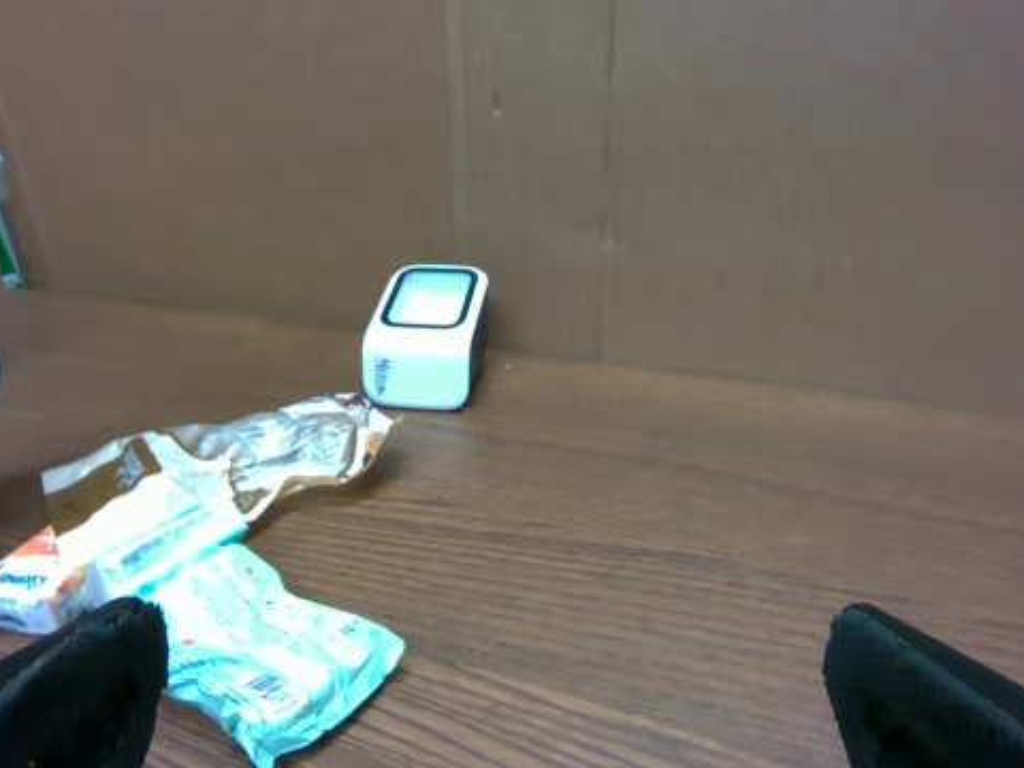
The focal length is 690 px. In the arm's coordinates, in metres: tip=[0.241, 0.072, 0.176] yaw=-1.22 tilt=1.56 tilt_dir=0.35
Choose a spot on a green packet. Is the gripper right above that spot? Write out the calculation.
Green packet: pixel (280, 660)
Where the gripper would land: below the picture
Gap right in the picture ≈ -0.098 m
Gap up in the picture ≈ 0.145 m
Picture right, in the arm's axes = (cos(yaw), sin(yaw)) = (cos(-1.22), sin(-1.22)) = (0.344, -0.939)
Picture up, in the arm's axes = (-sin(yaw), cos(yaw)) = (0.939, 0.344)
Move = gap right × picture right + gap up × picture up = -0.098 × (0.344, -0.939) + 0.145 × (0.939, 0.344) = (0.102, 0.142) m
Goal = tip + move = (0.241, 0.072) + (0.102, 0.142) = (0.343, 0.214) m
Length of the move = √(0.102² + 0.142²) = 0.175 m
Lined up (within 0.02 m)? 0.175 ≥ 0.02, so no
